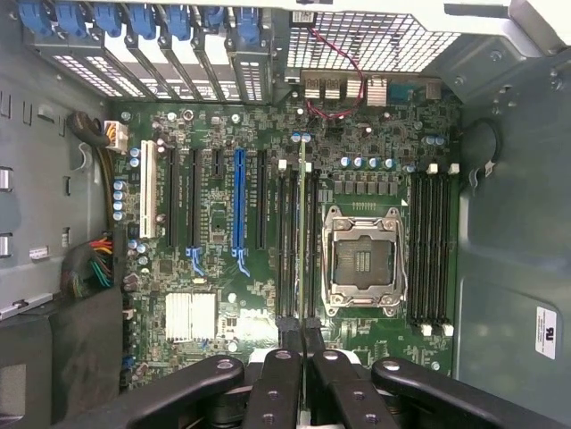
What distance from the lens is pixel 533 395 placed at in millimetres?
234

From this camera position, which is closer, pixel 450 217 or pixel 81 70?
pixel 81 70

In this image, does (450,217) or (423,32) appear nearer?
(423,32)

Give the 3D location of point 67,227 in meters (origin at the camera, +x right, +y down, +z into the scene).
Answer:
(-0.165, 0.007, 0.265)

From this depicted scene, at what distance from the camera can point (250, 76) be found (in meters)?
0.256

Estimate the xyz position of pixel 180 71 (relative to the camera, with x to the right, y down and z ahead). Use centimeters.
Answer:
(-7.5, -10.6, 25.3)

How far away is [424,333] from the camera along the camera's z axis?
31.8 cm

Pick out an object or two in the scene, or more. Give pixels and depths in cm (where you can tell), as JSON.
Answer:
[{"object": "CPU socket", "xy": [361, 259], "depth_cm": 32.9}, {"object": "ram", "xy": [303, 224]}]

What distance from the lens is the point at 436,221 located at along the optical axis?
1.086 feet

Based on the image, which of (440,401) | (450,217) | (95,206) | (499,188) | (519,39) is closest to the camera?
(440,401)

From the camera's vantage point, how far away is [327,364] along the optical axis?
10.4cm

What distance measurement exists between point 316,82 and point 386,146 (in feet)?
0.289

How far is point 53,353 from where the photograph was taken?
0.694ft

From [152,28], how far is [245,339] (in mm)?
261

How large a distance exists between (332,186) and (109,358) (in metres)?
0.239

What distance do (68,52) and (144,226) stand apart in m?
0.145

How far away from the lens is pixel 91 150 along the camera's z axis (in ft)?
0.973

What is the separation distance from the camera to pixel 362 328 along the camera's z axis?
33.4cm
